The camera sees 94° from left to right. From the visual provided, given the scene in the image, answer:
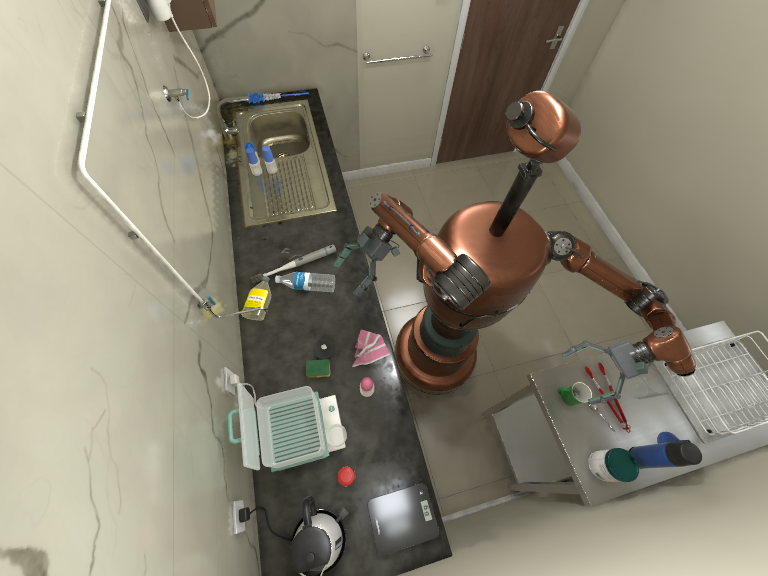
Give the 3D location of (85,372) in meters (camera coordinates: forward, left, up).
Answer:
(0.577, 0.478, -0.135)

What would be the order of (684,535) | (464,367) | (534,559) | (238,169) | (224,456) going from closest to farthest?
(684,535) < (534,559) < (224,456) < (238,169) < (464,367)

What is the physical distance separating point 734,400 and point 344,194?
1.97m

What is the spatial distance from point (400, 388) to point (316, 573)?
652mm

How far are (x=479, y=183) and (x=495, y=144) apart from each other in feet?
1.36

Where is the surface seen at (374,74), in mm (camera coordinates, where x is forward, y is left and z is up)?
(2409, 64, 1428)

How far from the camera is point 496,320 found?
1445 mm

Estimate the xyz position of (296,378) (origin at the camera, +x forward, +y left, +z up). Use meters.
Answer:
(1.476, 0.359, -0.371)

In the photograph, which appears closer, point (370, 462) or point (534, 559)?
point (534, 559)

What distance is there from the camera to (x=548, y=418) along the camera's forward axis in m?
1.46

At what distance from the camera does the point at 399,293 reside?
2652mm

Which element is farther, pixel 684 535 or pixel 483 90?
pixel 483 90

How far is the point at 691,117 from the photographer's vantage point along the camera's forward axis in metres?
2.18

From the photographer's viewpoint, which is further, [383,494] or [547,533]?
[383,494]

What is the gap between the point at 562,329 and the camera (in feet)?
8.42

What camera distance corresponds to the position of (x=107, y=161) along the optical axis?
78.3 centimetres

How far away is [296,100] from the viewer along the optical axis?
2313 millimetres

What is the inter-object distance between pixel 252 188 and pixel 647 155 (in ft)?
8.63

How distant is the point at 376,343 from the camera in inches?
61.35

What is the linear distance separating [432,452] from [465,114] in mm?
2517

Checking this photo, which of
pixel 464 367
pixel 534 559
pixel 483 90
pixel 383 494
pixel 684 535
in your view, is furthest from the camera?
pixel 483 90

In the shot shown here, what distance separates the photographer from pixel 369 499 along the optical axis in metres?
1.28

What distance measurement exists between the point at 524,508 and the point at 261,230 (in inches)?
71.43
